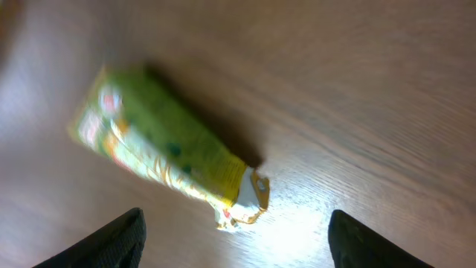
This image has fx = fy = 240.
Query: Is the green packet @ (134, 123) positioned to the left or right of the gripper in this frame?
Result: Left.
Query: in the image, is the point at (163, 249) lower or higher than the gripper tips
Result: Lower.
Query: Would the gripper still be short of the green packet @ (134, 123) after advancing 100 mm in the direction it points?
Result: No.
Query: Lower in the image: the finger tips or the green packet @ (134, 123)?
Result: The finger tips.
